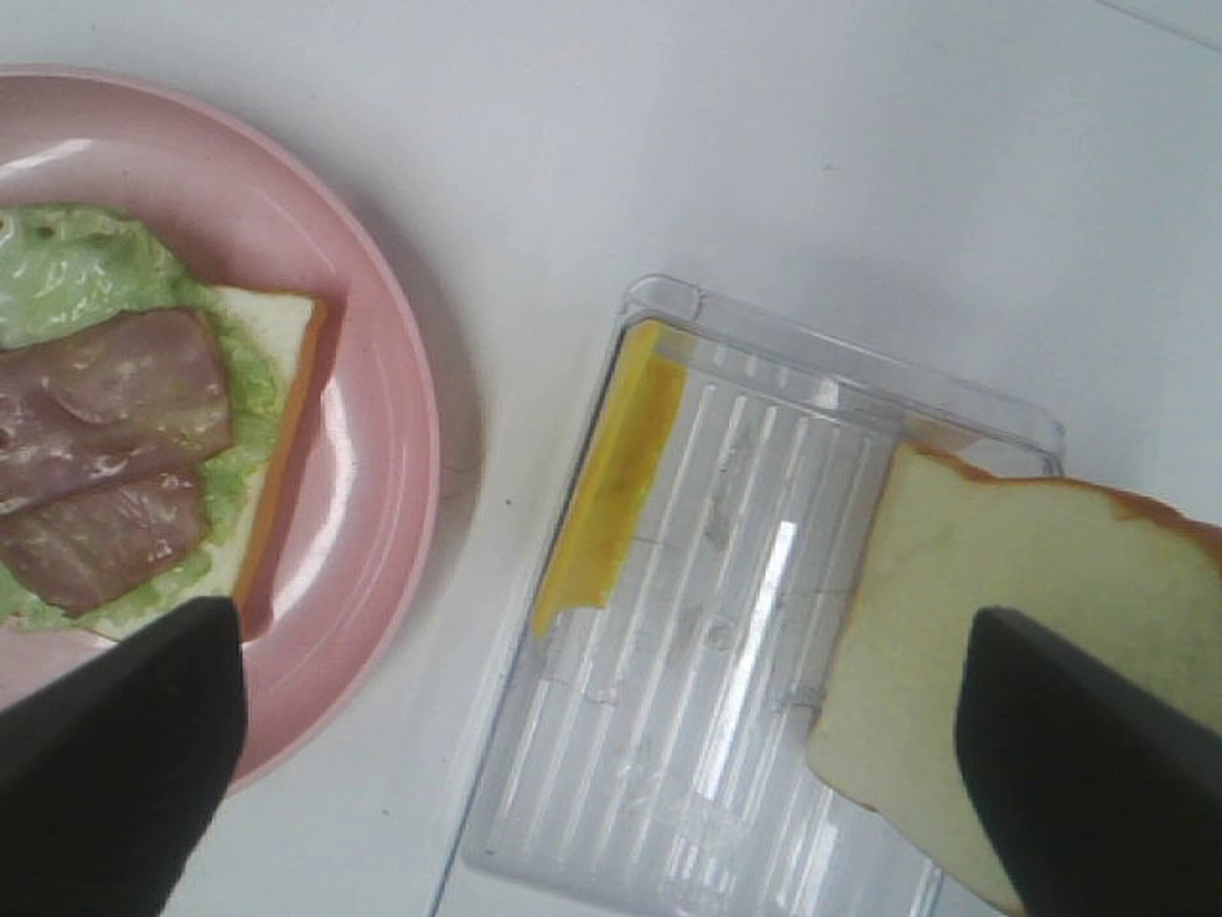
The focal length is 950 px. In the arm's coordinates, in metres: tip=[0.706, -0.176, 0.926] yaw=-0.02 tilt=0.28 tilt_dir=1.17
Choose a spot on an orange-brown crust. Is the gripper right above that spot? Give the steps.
Orange-brown crust: at (294, 402)
Going straight down, the gripper lands at: (536, 462)
Offset right in the image: about -0.069 m
Offset up in the image: about 0.021 m
Image right, in the arm's axes = (cos(yaw), sin(yaw)) = (cos(-0.02), sin(-0.02)) = (1.000, -0.020)
Image up, in the arm's axes = (-sin(yaw), cos(yaw)) = (0.020, 1.000)
Move = offset right * image right + offset up * image up = -0.069 * (1.000, -0.020) + 0.021 * (0.020, 1.000) = (-0.069, 0.022) m
Goal = tip + move = (0.706, -0.176) + (-0.069, 0.022) = (0.637, -0.154) m
Distance to move = sqrt((-0.069)^2 + 0.022^2) = 0.072 m
Lined up (within 0.02 m)? 0.072 >= 0.02, so no
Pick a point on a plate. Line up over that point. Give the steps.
Plate: at (226, 199)
Going straight down, the gripper lands at: (536, 462)
Offset right in the image: about -0.091 m
Offset up in the image: about 0.079 m
Image right, in the arm's axes = (cos(yaw), sin(yaw)) = (cos(-0.02), sin(-0.02)) = (1.000, -0.020)
Image up, in the arm's axes = (-sin(yaw), cos(yaw)) = (0.020, 1.000)
Move = offset right * image right + offset up * image up = -0.091 * (1.000, -0.020) + 0.079 * (0.020, 1.000) = (-0.089, 0.081) m
Goal = tip + move = (0.706, -0.176) + (-0.089, 0.081) = (0.617, -0.095) m
Distance to move = sqrt((-0.089)^2 + 0.081^2) = 0.120 m
Lined up already (within 0.02 m)? 0.120 >= 0.02, so no
